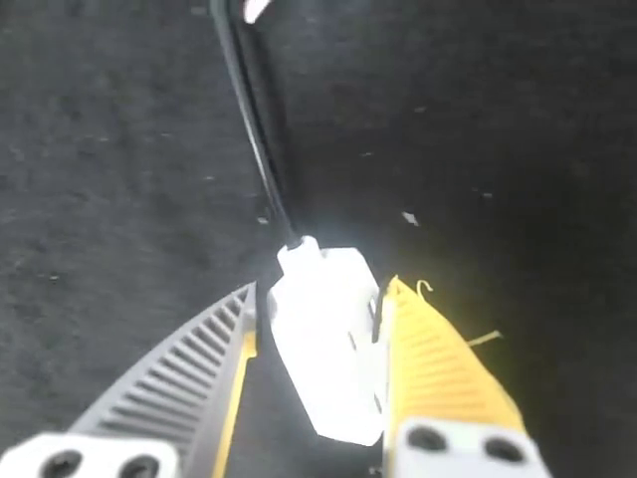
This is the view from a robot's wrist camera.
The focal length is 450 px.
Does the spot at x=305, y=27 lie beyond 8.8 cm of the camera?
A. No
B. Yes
B
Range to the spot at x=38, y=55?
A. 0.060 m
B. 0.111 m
B
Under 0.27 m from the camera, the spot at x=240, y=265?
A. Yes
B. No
A
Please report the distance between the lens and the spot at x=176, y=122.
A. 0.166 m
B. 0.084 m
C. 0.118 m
C
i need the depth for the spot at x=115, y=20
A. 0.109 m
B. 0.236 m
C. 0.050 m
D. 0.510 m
A
